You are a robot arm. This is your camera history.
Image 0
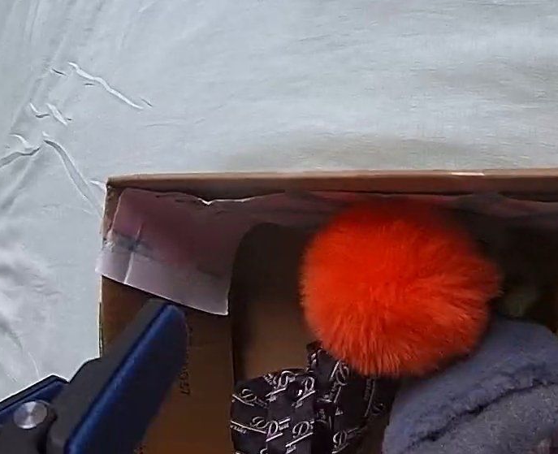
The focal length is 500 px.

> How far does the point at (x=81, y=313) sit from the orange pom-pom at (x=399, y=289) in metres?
0.339 m
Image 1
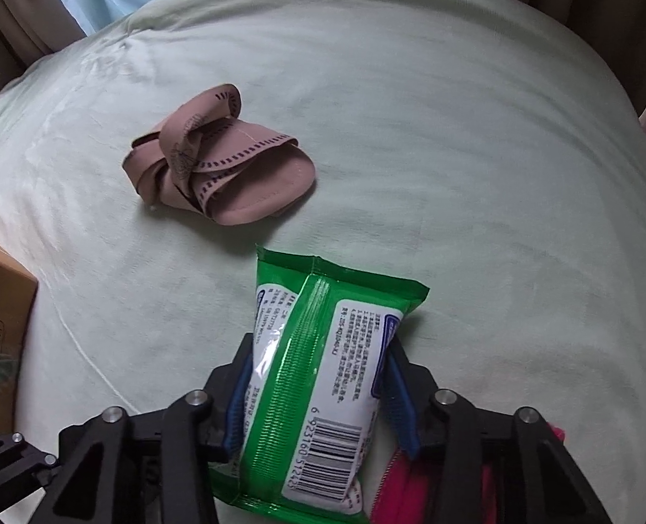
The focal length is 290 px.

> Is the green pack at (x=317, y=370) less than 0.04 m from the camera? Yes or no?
No
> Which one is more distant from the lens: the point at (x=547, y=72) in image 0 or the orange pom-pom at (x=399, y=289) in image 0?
The point at (x=547, y=72) in image 0
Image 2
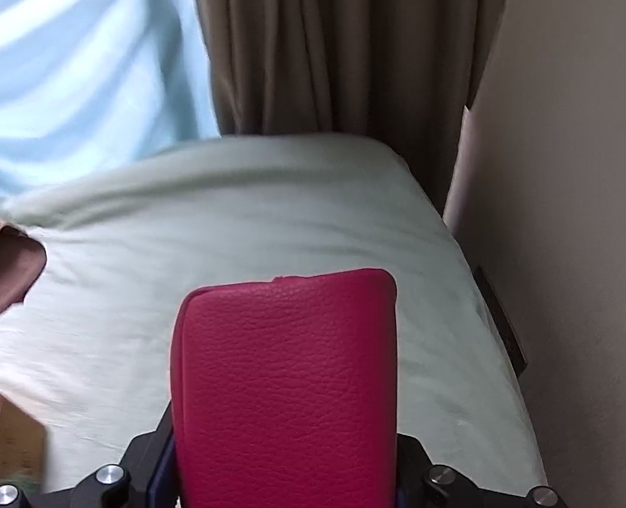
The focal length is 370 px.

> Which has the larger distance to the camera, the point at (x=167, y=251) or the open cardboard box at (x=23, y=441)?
The point at (x=167, y=251)
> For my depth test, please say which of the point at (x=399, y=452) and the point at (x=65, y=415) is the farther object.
The point at (x=65, y=415)
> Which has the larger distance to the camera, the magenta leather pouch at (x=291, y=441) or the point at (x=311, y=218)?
The point at (x=311, y=218)
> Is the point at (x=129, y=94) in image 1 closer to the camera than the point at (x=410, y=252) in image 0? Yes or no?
No
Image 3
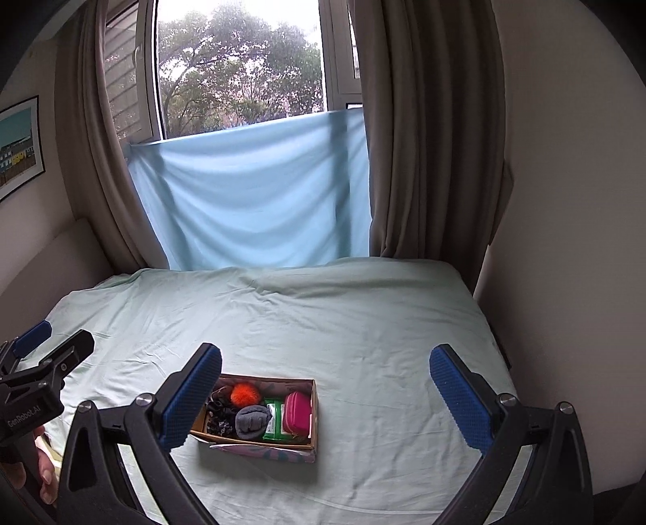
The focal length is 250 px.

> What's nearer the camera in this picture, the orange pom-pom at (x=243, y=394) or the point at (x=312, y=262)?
The orange pom-pom at (x=243, y=394)
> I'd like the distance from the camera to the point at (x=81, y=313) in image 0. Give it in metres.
0.414 m
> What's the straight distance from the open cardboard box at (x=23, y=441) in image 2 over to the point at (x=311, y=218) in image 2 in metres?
0.497 m
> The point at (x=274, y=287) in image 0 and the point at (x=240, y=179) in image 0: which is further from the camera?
The point at (x=274, y=287) in image 0
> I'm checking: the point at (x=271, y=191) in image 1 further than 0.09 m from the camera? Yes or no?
Yes
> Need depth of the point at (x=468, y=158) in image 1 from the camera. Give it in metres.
0.160 m
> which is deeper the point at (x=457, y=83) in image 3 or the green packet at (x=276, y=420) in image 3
The point at (x=457, y=83) in image 3
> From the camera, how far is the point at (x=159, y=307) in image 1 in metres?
0.140 m
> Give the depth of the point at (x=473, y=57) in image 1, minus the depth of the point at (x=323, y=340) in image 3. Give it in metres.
-0.532 m
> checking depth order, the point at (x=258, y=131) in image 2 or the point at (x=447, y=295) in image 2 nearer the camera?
The point at (x=447, y=295) in image 2
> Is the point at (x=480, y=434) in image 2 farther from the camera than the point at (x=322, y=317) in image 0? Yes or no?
Yes
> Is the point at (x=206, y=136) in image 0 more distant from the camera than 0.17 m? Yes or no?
Yes
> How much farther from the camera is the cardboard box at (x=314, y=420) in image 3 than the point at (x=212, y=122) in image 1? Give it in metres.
0.310 m
